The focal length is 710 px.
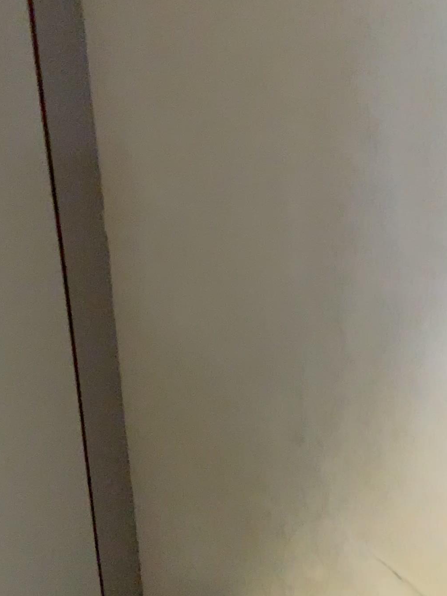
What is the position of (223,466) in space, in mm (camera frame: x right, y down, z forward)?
(0, 142, 597)

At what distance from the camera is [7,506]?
757 millimetres

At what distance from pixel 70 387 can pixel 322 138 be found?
469mm

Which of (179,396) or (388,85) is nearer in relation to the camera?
(388,85)

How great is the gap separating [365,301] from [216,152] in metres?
0.17

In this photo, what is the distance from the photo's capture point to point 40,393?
2.43 feet

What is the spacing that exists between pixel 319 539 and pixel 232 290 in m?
0.18

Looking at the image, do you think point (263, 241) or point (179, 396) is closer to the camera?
point (263, 241)

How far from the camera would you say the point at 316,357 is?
0.44 m

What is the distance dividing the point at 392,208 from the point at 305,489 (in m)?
0.22

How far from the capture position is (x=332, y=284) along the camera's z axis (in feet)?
1.33

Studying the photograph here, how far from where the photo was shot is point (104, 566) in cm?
86

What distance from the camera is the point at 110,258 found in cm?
72

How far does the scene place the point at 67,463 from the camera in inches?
30.9

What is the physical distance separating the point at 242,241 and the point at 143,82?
0.58ft

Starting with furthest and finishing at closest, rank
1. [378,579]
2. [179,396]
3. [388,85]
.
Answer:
[179,396], [378,579], [388,85]

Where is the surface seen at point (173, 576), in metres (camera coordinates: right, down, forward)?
(-0.05, 0.30, 0.77)

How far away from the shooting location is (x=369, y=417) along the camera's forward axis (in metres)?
0.40

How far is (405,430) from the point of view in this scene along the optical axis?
1.23 ft

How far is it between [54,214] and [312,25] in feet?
1.28

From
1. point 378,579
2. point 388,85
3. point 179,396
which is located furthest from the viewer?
point 179,396

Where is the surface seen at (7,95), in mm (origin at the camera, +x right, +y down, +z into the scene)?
(-193, -181, 638)
